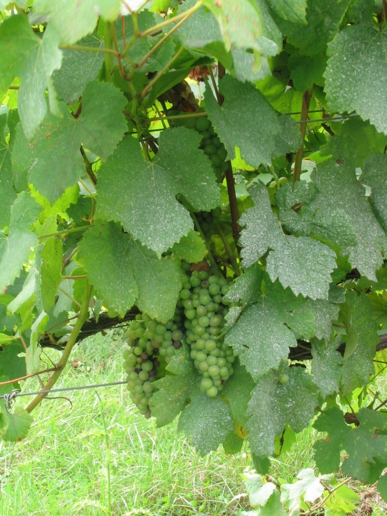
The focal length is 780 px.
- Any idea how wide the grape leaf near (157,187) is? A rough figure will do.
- About 123 millimeters.
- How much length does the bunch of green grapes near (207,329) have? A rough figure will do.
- Approximately 143 millimeters.
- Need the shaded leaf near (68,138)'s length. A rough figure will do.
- It's 129 millimeters long.
